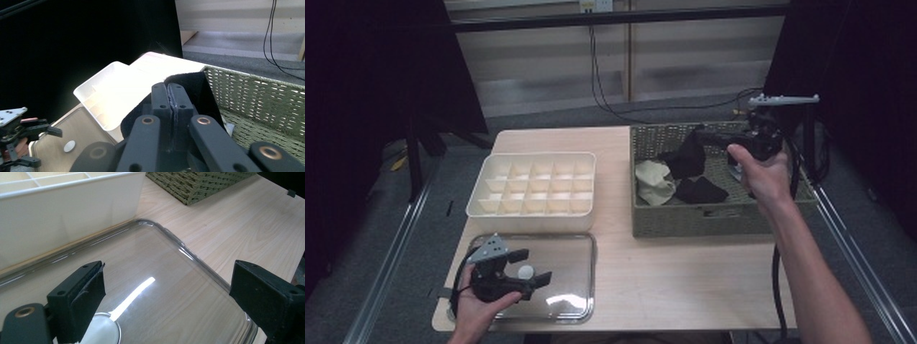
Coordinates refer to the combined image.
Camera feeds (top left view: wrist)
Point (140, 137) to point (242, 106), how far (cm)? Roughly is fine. About 35 cm
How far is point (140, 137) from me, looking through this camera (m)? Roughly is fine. About 0.06 m
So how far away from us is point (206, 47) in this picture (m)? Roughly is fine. About 1.79 m
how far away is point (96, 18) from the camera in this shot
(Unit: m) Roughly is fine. About 1.24 m
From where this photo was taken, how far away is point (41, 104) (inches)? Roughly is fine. About 46 in
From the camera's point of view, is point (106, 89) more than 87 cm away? Nope
